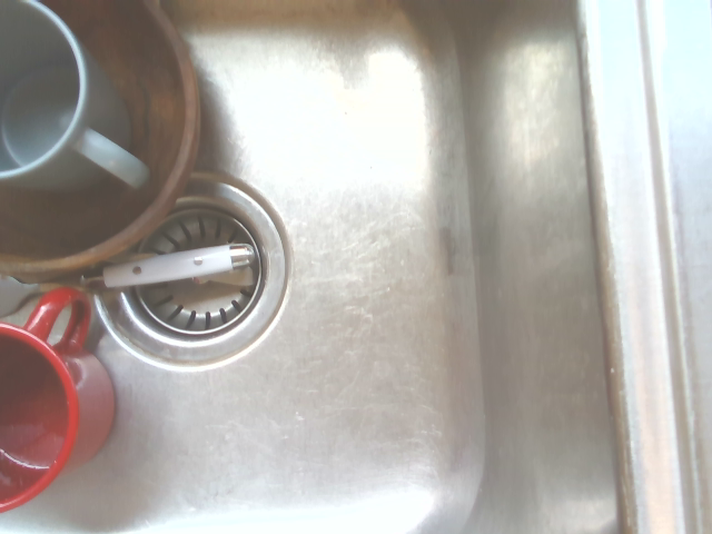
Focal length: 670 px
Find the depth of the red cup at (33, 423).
Looks like 40 centimeters.
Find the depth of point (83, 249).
Looks like 40 centimeters.
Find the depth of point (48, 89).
Looks like 40 centimeters.
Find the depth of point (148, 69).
Looks like 40 centimeters.
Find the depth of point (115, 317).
Looks like 42 centimeters.
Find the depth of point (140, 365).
Looks like 42 centimeters.
